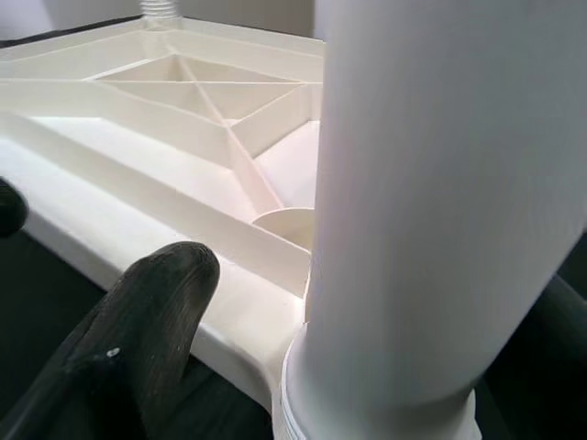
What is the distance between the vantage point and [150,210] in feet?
0.540

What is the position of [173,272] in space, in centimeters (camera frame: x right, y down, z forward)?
(-2.4, 1.1, 7.5)

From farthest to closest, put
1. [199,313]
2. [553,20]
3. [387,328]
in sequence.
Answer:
[199,313], [387,328], [553,20]

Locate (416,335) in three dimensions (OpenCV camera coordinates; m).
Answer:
(0.018, 0.018, 0.055)

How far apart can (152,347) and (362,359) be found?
0.115 ft

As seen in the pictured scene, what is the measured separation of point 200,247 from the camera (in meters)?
0.092

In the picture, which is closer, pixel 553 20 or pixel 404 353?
pixel 553 20

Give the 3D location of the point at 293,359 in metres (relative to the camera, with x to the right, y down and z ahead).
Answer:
(0.000, 0.031, 0.081)

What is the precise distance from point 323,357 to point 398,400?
0.58 inches

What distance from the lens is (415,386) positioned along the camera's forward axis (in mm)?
61

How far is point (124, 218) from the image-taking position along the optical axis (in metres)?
0.170

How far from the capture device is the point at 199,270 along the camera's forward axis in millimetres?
82

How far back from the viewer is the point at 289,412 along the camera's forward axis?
7.9 cm

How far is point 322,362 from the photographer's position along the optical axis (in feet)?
0.228

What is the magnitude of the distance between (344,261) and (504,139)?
27 mm

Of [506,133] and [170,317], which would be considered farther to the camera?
[170,317]

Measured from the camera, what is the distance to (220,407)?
0.381ft

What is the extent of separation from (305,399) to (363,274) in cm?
3.6

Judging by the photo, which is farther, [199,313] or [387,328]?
[199,313]

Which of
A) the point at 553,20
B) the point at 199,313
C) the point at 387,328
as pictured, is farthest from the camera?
the point at 199,313

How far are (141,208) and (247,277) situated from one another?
63 mm

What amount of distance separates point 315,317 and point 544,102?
4.9 cm

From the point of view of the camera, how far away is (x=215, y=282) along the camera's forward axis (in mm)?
89
